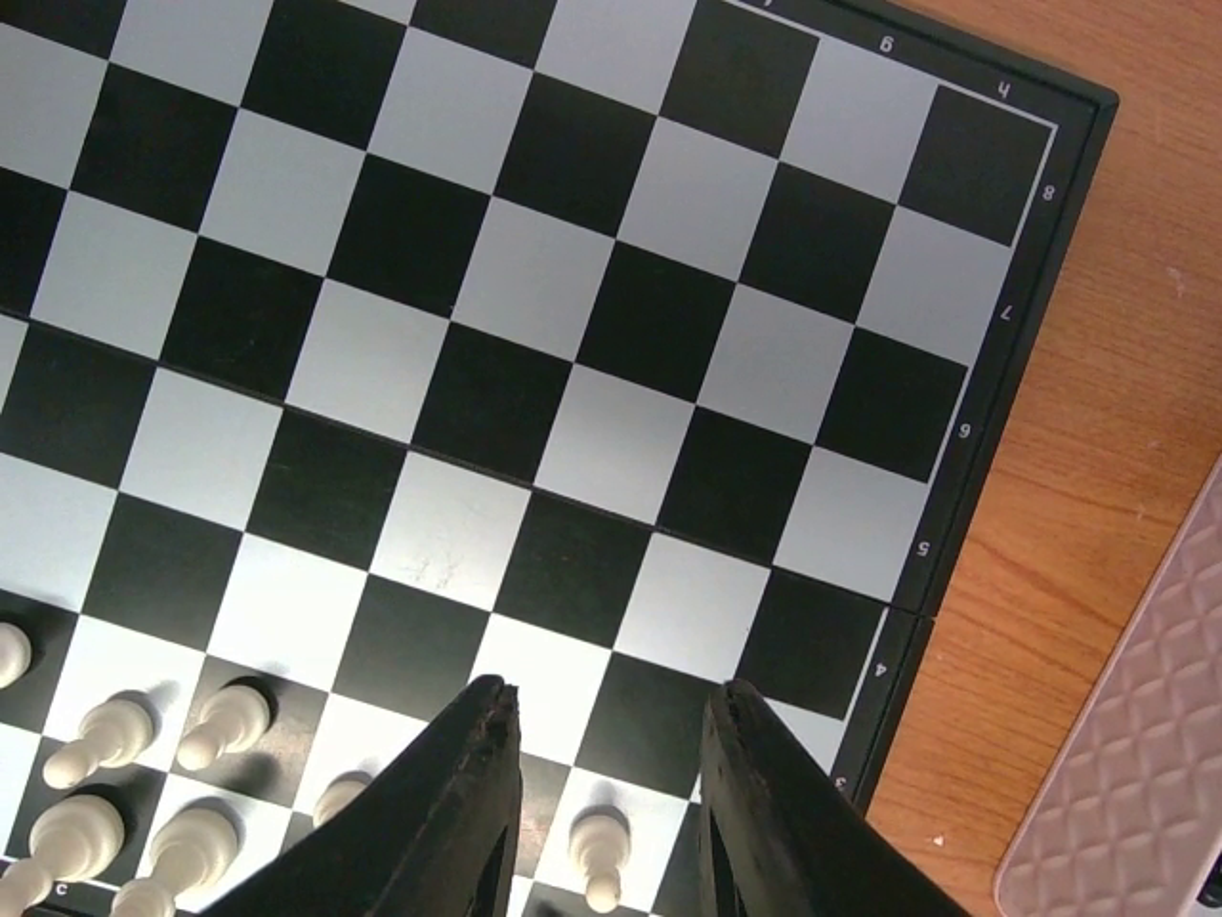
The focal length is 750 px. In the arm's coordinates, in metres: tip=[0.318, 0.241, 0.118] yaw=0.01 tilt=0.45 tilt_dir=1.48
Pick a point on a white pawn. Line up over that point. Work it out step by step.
White pawn: pixel (235, 717)
Spot straight below the gripper: (604, 573)
Offset right in the picture ~ -0.088 m
Offset up in the picture ~ -0.031 m
Picture right, in the arm's axes = (cos(yaw), sin(yaw)) = (cos(0.01), sin(0.01)) = (1.000, 0.010)
Picture up, in the arm's axes = (-sin(yaw), cos(yaw)) = (-0.010, 1.000)
Move = offset right * picture right + offset up * picture up = -0.088 * (1.000, 0.010) + (-0.031) * (-0.010, 1.000) = (-0.088, -0.032) m
Goal = tip + move = (0.318, 0.241) + (-0.088, -0.032) = (0.230, 0.209) m
Length of the move = sqrt((-0.088)**2 + (-0.032)**2) = 0.094 m
Lined up already (within 0.02 m)? 0.094 >= 0.02, so no
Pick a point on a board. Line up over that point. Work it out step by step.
Board: pixel (566, 348)
Spot straight below the gripper: (604, 573)
Offset right in the picture ~ -0.009 m
Offset up in the picture ~ 0.055 m
Picture right, in the arm's axes = (cos(yaw), sin(yaw)) = (cos(0.01), sin(0.01)) = (1.000, 0.010)
Picture up, in the arm's axes = (-sin(yaw), cos(yaw)) = (-0.010, 1.000)
Move = offset right * picture right + offset up * picture up = -0.009 * (1.000, 0.010) + 0.055 * (-0.010, 1.000) = (-0.010, 0.055) m
Goal = tip + move = (0.318, 0.241) + (-0.010, 0.055) = (0.308, 0.296) m
Length of the move = sqrt((-0.010)**2 + 0.055**2) = 0.056 m
Lined up already (within 0.02 m)? 0.056 >= 0.02, so no
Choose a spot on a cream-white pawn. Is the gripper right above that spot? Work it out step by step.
Cream-white pawn: pixel (79, 831)
Spot straight below the gripper: (604, 573)
Offset right in the picture ~ -0.125 m
Offset up in the picture ~ -0.058 m
Picture right, in the arm's axes = (cos(yaw), sin(yaw)) = (cos(0.01), sin(0.01)) = (1.000, 0.010)
Picture up, in the arm's axes = (-sin(yaw), cos(yaw)) = (-0.010, 1.000)
Move = offset right * picture right + offset up * picture up = -0.125 * (1.000, 0.010) + (-0.058) * (-0.010, 1.000) = (-0.124, -0.059) m
Goal = tip + move = (0.318, 0.241) + (-0.124, -0.059) = (0.194, 0.182) m
Length of the move = sqrt((-0.124)**2 + (-0.059)**2) = 0.137 m
Lined up (within 0.02 m)? 0.137 >= 0.02, so no
